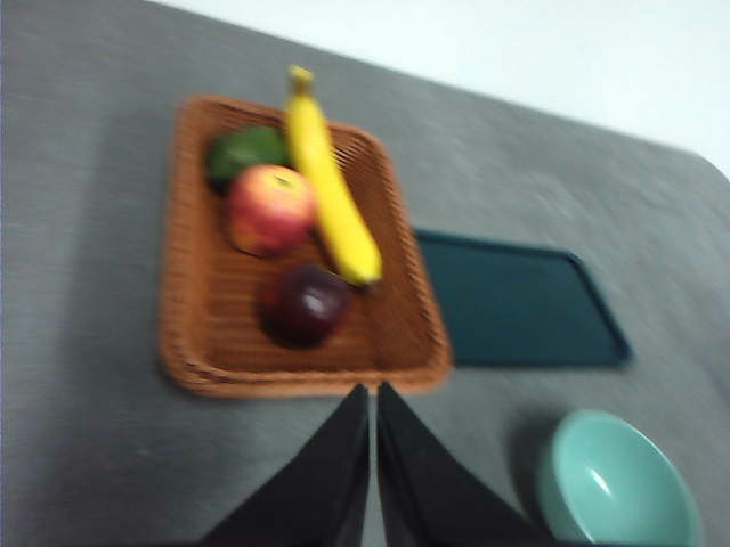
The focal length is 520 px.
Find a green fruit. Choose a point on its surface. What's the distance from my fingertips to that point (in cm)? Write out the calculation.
Where the fingertips would meet: at (377, 398), depth ≈ 12.3 cm
Green fruit: at (244, 150), depth ≈ 43.1 cm
Forward = object depth − fingertip depth = 43.1 − 12.3 = 30.8 cm
Right of the fingertips ≈ -10.8 cm
Down from the fingertips ≈ -13.2 cm
Total distance = √(forward² + right² + down²) = √(30.8² + (-10.8)² + (-13.2)²) = 35.2 cm
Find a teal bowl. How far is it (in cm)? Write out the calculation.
Pixel: (616, 483)
Opposite edges: (537, 473), (685, 482)
Apparent size = √((685 − 537)² + (482 − 473)²) = 148 px
Real size ≈ 11.5 cm
Depth = focal length × real size ÷ apparent size = 520 × 11.5 ÷ 148 = 40.4 cm
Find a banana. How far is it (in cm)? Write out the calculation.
Pixel: (329, 187)
Opposite edges: (290, 88), (364, 284)
Apparent size = √((364 − 290)² + (284 − 88)²) = 210 px
Real size ≈ 18.1 cm
Depth = focal length × real size ÷ apparent size = 520 × 18.1 ÷ 210 = 44.8 cm
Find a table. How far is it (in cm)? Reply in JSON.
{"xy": [81, 399], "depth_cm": 32.0}
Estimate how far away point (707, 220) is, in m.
0.892
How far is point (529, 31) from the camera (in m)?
0.795
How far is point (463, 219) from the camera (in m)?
0.605
